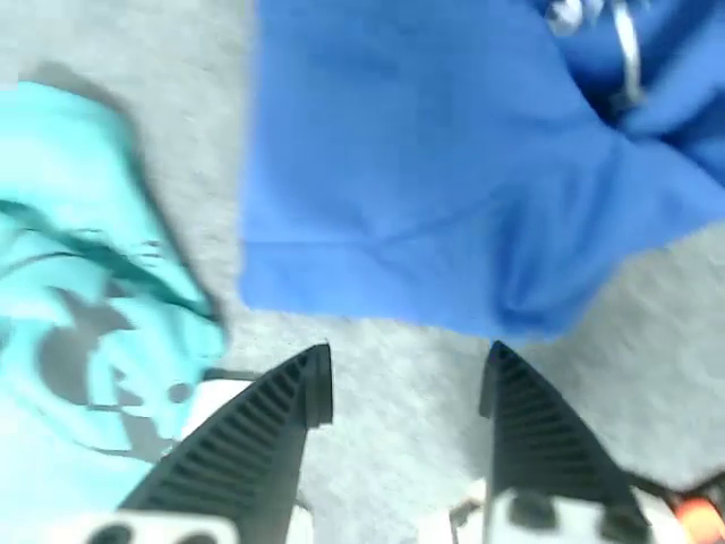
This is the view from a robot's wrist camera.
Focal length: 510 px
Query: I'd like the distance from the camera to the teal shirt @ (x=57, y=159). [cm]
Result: 20.0 cm
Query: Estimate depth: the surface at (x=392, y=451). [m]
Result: 0.247 m
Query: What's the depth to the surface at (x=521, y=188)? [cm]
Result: 20.8 cm
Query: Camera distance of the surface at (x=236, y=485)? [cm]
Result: 8.6 cm
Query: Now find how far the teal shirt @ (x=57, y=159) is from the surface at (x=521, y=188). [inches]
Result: 7.2 in
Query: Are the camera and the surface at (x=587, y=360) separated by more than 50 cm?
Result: nope
